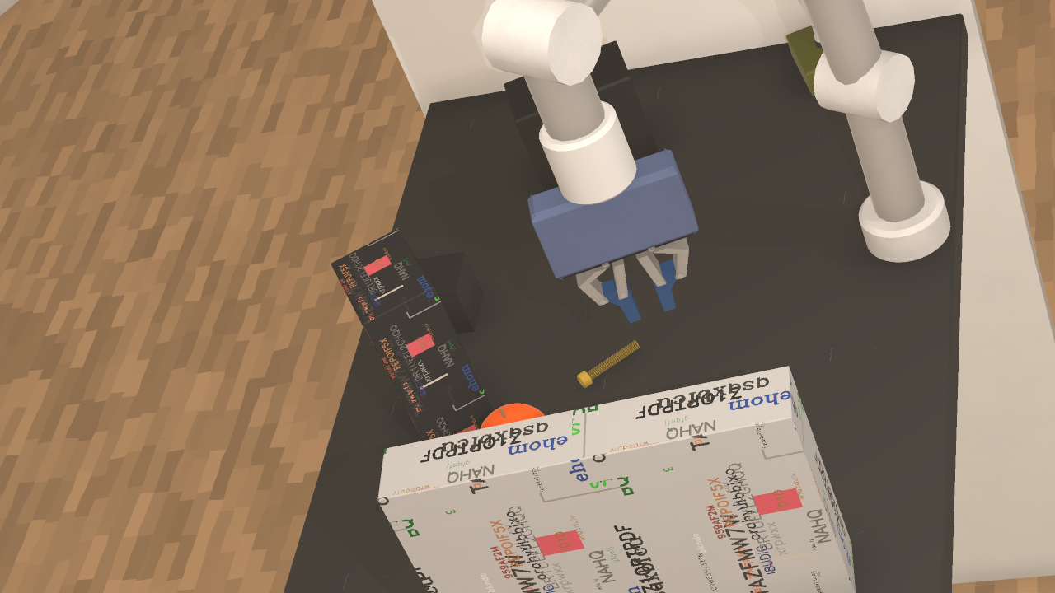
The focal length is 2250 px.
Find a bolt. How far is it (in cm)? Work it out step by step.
Pixel: (606, 364)
Edges: (579, 382), (637, 343)
Span in the image = sqrt((637 - 579)^2 + (382 - 343)^2) = 70 px
True span ≈ 5.9 cm
Distance = focal length * true span / span in the image = 2250 * 5.9 / 70 = 189.6 cm
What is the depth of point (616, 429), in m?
1.516
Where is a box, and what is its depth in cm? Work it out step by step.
Pixel: (413, 337)
Edges: (380, 358), (450, 322)
Span in the image = sqrt((450 - 380)^2 + (358 - 322)^2) = 79 px
True span ≈ 6.2 cm
Distance = focal length * true span / span in the image = 2250 * 6.2 / 79 = 176.6 cm
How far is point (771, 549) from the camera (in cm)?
155.9
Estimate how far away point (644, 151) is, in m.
2.028
